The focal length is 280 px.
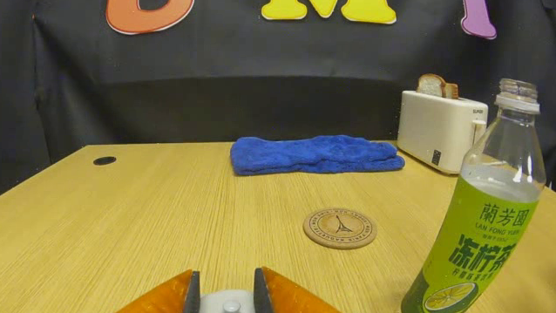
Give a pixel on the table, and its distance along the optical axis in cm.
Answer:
[85,234], 26.2 cm

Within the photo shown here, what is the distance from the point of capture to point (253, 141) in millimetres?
601

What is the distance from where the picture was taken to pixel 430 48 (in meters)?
0.60

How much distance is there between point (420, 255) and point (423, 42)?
60.5 cm

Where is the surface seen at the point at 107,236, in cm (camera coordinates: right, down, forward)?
(-19.6, 10.9, 26.9)

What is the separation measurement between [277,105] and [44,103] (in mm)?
704

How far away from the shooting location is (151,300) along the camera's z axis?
0.313 feet

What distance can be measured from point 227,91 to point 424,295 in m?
0.61

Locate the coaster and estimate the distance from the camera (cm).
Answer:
(339, 227), 31.3 cm

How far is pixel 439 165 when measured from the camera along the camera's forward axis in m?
0.48

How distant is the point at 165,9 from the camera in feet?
1.93

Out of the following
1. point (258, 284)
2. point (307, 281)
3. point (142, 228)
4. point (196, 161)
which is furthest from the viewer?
point (196, 161)

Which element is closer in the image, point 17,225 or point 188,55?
point 17,225

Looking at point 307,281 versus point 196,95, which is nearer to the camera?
point 307,281

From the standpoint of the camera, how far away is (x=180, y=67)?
2.050ft

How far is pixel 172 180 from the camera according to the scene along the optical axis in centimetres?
44.5

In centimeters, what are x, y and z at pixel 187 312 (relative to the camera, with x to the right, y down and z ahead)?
(-3.3, 7.2, 9.2)

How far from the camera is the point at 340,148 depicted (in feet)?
1.84

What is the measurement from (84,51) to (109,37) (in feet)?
0.29
